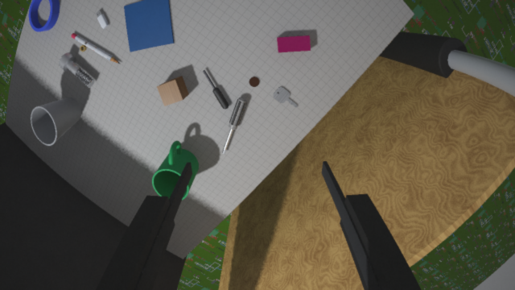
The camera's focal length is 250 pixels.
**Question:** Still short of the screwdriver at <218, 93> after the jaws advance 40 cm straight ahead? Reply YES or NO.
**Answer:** NO

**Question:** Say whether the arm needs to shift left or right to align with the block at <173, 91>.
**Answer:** To grasp the block at <173, 91>, the jaws have to slide left.

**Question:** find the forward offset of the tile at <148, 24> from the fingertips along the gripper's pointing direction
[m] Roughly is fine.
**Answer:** The fingertips would come level with the tile at <148, 24> after a forward move of 0.29 m.

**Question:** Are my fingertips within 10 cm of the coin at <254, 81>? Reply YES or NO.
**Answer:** NO

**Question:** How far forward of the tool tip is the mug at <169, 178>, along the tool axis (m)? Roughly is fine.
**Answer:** Along the gripper's pointing direction, the mug at <169, 178> lies ahead of the fingertips by 0.28 m.

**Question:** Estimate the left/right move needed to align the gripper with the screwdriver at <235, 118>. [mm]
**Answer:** Centering the tool tip on the screwdriver at <235, 118> calls for a sideways translation of 38 mm left.

